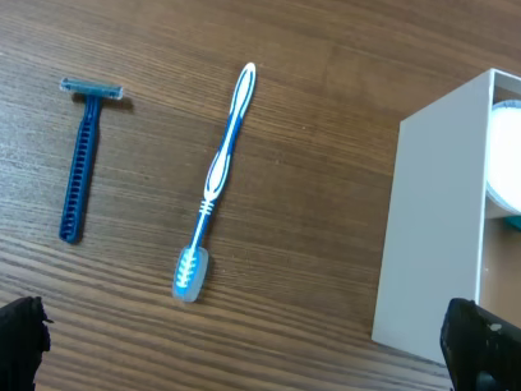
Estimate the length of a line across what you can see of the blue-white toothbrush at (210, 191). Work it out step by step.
Actual size ≈ 18.0 cm
Opposite edges: (183, 299), (243, 69)
Size in pixels = sqrt((243 - 183)^2 + (299 - 69)^2) = 238 px
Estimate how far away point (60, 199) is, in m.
0.286
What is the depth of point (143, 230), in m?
0.294
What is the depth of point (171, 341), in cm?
28.1
